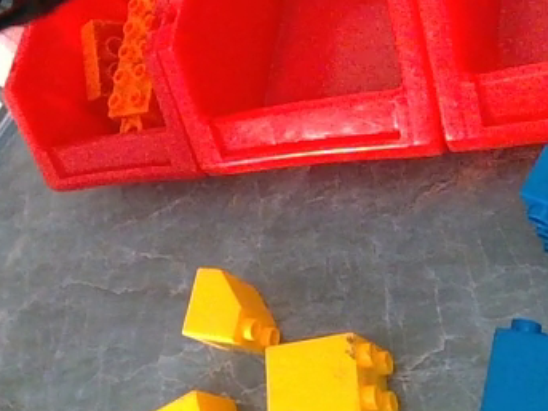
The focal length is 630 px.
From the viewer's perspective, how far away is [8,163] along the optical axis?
46.6 cm

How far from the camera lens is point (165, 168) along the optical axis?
0.322 m

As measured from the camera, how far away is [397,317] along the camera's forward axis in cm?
26.5

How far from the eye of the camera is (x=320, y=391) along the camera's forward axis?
235 millimetres

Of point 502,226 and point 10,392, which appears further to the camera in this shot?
point 10,392

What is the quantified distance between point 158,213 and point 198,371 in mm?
101

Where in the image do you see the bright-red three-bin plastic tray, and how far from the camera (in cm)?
(318,135), 27.5 cm

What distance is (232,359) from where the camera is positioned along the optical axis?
297 mm

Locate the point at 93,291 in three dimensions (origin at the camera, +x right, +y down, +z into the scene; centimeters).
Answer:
(-10.8, 5.1, 36.4)

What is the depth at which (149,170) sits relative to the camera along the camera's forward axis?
12.95 inches

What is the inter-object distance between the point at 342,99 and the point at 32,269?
0.815 feet

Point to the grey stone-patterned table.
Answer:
[32, 322]

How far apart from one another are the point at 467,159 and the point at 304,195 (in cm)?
7.9

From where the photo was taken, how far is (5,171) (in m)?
0.464

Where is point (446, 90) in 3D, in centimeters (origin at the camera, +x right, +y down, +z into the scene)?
(6.3, -4.2, 23.6)

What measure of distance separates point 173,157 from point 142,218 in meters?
0.066

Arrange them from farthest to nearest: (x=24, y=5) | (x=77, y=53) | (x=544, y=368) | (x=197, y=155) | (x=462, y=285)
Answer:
(x=77, y=53)
(x=197, y=155)
(x=462, y=285)
(x=24, y=5)
(x=544, y=368)

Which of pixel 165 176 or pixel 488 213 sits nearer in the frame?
pixel 488 213

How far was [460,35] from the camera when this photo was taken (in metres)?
0.234
